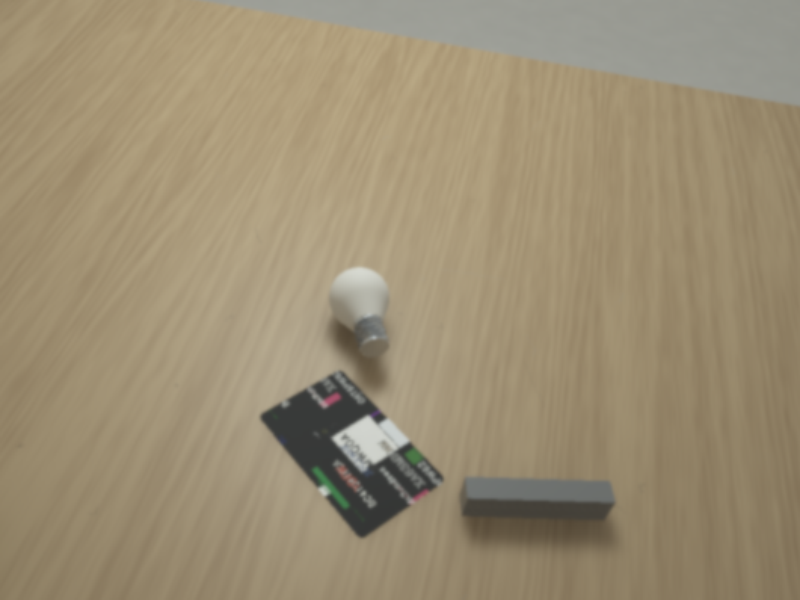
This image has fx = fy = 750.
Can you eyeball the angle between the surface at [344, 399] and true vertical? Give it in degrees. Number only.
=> 90
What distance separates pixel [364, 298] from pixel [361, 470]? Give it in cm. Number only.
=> 9
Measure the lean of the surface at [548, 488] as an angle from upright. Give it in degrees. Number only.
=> 90
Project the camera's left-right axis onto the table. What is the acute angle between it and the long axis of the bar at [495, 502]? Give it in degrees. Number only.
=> 3
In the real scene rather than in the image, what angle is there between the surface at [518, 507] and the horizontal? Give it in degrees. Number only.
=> 89
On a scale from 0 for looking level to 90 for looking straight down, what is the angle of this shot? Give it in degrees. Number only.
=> 45
